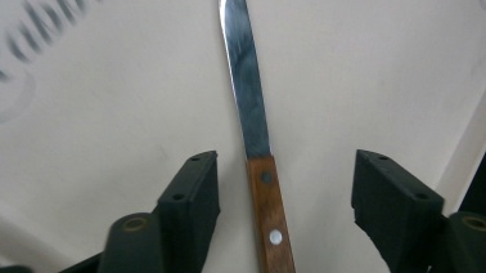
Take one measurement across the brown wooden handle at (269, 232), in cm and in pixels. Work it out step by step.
True size ≈ 1.5 cm
Edges: (257, 235), (287, 230)
Size in pixels = √((287 - 257)² + (235 - 230)²) = 30 px
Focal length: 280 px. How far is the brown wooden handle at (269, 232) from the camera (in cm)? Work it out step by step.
Depth = focal length · true size / size in pixels = 280 · 1.5 / 30 = 14.0 cm
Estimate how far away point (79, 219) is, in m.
0.118
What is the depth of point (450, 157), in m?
0.175
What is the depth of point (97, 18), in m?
0.130
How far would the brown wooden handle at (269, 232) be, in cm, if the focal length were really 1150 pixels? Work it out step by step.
Depth = focal length · true size / size in pixels = 1150 · 1.5 / 30 = 57.5 cm
